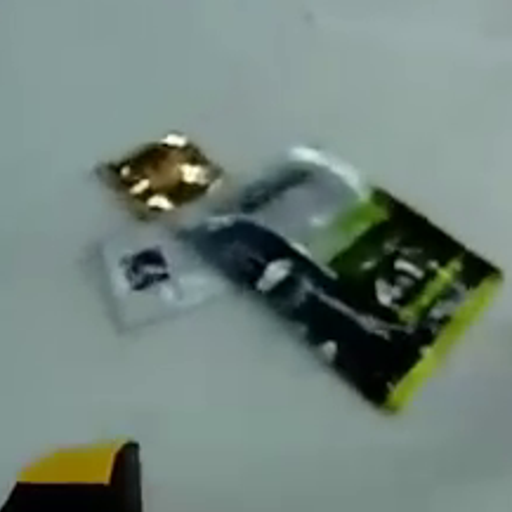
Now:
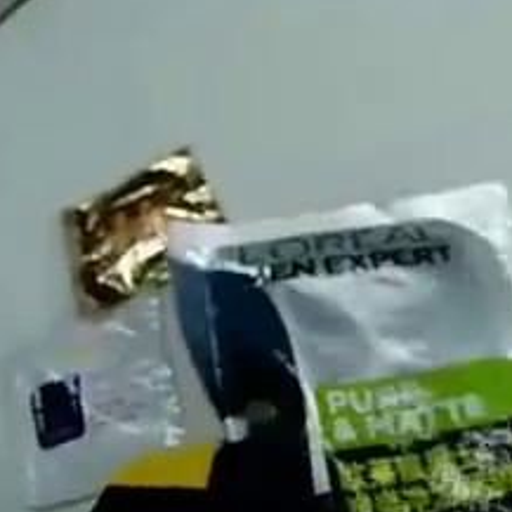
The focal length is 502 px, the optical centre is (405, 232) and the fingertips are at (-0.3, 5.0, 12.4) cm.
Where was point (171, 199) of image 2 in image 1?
[179, 159]
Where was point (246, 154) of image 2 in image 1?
[207, 134]
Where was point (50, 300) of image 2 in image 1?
[105, 217]
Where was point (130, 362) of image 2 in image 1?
[186, 241]
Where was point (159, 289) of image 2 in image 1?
[191, 204]
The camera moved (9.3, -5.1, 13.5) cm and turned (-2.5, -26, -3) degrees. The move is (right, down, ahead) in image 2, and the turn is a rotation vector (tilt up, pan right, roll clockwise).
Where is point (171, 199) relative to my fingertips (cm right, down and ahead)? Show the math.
Match in image 1: (179, 159)
Lens distortion: large, but it mostly cancels out here
Without the rotation = (179, 159) rotated by (2.5, 26, 3) degrees = (424, 138)
Shift in x = 424 - 171 = 253 px
Pixels from centre = 424 - 405 = 19 px
Depth = (focal length · move right - pixels from centre · move ahead) / shift = (502 · 9.3 - 19 · 13.5) / 253 = (4668.6 - 256.5) / 253 = 4412.1 / 253 = 17.4 cm
Right of the camera ≈ -8.8 cm
Down from the camera ≈ -1.2 cm
From the fingertips = (right, down, depth) - fingertips = (-8.8, -1.2, 17.4) - (-0.3, 5.0, 12.4) = (-8.5, -6.2, 5.0) cm
Would the fingertips close on that exact spot? no
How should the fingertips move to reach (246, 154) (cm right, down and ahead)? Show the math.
Match in image 1: (207, 134)
Lens distortion: large, but it mostly cancels out here
Without the rotation = (207, 134) rotated by (2.5, 26, 3) degrees = (449, 114)
Shift in x = 449 - 246 = 203 px
Pixels from centre = 449 - 405 = 44 px
Depth = (focal length · move right - pixels from centre · move ahead) / shift = (502 · 9.3 - 44 · 13.5) / 203 = (4668.6 - 594) / 203 = 4074.6 / 203 = 20.1 cm
Right of the camera ≈ -6.6 cm
Down from the camera ≈ -3.2 cm
From the fingertips = (right, down, depth) - fingertips = (-6.6, -3.2, 20.1) - (-0.3, 5.0, 12.4) = (-6.3, -8.2, 7.7) cm
Would the fingertips close on that exact spot? no
